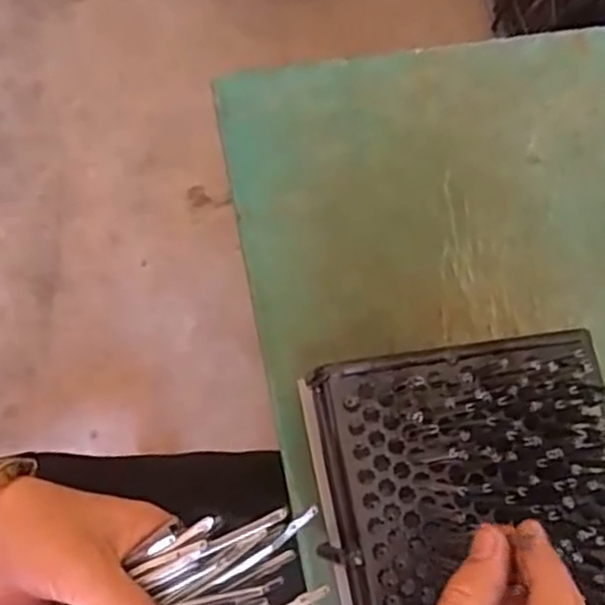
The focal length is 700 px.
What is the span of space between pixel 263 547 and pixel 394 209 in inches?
9.94

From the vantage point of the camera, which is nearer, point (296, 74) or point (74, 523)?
point (74, 523)

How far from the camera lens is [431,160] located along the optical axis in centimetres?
49.0

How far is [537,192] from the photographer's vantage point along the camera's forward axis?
494mm

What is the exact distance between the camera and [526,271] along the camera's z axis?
0.472m

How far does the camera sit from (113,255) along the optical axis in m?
1.079

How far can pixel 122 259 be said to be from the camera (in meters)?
1.080

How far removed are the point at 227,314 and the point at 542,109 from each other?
63.2cm

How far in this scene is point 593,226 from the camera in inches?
19.35

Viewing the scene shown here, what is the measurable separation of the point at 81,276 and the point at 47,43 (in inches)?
16.55

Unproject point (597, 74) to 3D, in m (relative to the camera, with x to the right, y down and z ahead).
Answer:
(0.209, -0.161, 0.521)

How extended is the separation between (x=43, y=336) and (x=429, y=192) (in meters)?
0.725

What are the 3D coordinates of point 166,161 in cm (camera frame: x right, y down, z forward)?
(-21.6, -22.1, 112.4)

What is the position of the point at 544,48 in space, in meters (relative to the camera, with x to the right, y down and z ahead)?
(0.172, -0.181, 0.524)

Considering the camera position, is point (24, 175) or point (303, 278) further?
point (24, 175)

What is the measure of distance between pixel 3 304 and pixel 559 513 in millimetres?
928

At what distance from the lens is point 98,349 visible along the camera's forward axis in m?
1.025

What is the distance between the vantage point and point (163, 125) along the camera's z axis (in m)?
1.144

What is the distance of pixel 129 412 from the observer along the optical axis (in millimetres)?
991

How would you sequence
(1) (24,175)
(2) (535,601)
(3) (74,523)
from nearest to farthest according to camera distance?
(2) (535,601) < (3) (74,523) < (1) (24,175)

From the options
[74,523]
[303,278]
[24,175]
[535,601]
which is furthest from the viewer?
[24,175]

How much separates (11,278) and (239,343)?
36.0cm

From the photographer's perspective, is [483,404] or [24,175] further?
[24,175]
